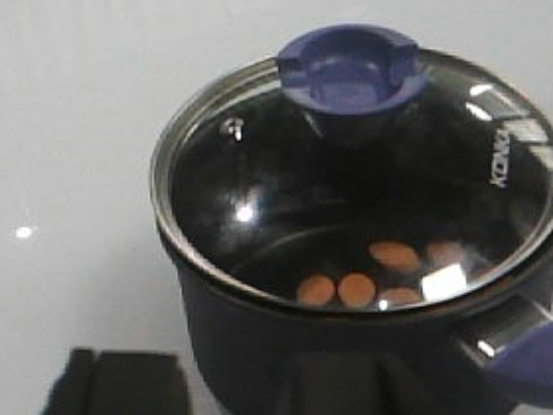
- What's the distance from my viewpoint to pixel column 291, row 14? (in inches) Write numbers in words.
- twenty-nine inches
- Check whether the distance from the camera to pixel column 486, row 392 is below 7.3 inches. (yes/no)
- no
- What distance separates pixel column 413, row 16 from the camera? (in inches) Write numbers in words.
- twenty-eight inches
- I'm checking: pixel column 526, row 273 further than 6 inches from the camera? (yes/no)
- yes
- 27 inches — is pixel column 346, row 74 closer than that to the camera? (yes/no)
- yes
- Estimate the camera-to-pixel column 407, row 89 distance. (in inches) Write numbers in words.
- fourteen inches
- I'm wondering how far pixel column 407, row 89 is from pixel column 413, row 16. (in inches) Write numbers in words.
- fourteen inches
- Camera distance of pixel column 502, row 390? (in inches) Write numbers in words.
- thirteen inches
